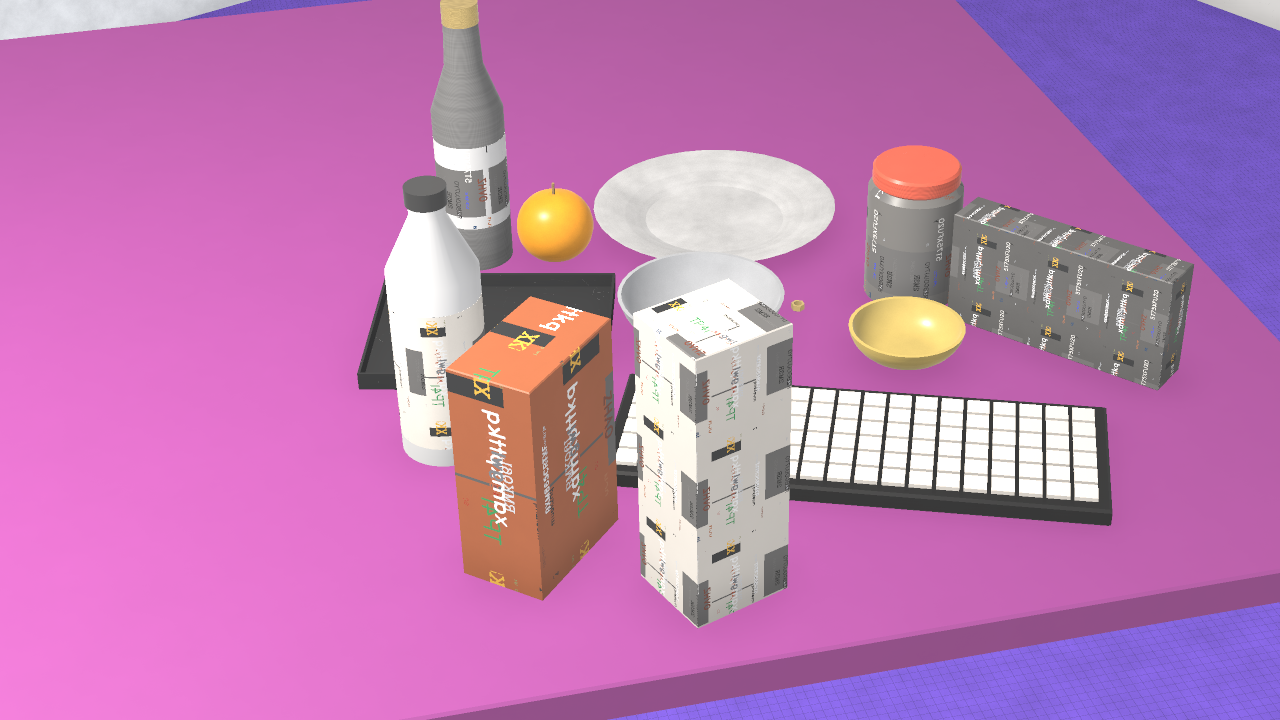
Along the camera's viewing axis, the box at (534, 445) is 124 cm out.
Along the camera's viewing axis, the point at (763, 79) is 198 cm out.
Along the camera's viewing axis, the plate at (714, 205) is 175 cm out.
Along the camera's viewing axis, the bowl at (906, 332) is 157 cm out.
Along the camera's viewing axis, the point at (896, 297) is 157 cm out.
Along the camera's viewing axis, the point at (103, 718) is 122 cm out.
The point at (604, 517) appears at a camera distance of 135 cm.
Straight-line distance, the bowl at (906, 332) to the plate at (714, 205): 26 cm.
